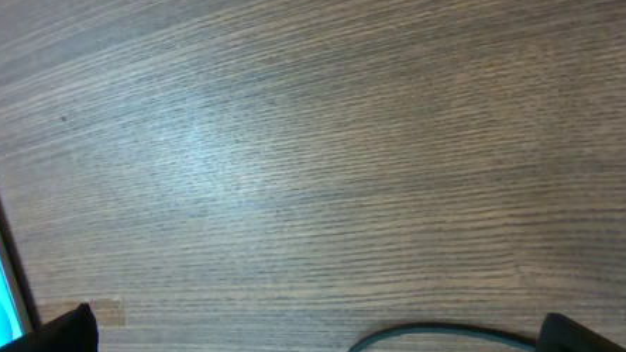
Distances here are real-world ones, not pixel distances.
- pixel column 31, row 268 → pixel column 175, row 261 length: 0.114 m
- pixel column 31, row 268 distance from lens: 0.292 m
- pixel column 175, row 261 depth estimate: 0.250 m
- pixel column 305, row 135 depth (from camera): 0.215 m
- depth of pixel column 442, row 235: 0.196 m
